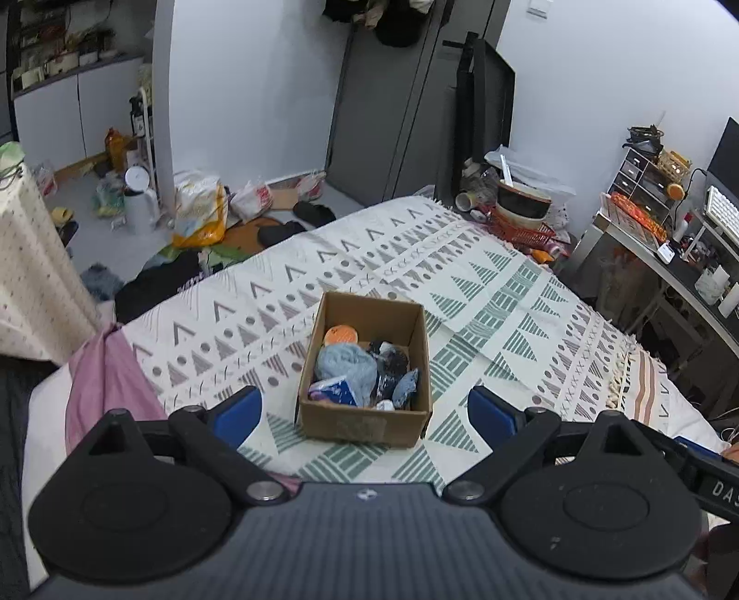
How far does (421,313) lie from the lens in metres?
0.508

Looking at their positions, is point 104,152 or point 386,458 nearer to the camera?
point 386,458

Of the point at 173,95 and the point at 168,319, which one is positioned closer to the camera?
the point at 168,319

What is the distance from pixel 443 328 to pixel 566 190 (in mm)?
655

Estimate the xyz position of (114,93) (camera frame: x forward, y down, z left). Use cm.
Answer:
(145.6, -139.4, 163.8)

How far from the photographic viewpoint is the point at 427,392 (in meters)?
0.401

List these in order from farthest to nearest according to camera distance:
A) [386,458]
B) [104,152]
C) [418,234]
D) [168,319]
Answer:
[104,152], [418,234], [168,319], [386,458]

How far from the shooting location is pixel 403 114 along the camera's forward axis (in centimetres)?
139.7

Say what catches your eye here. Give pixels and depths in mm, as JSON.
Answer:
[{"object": "bed", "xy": [508, 296], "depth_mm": 717}]

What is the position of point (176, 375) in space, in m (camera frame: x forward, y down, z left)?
(0.457, 0.103, 0.285)

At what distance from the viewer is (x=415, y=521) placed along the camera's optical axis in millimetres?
51

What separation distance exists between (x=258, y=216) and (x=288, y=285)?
3.375ft

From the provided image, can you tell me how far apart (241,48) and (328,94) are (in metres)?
0.596

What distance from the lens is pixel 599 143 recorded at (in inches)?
35.00

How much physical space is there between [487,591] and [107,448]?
0.307ft

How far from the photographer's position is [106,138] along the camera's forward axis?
1.539 m

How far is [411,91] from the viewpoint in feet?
4.292

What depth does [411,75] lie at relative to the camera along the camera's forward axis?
4.139 ft
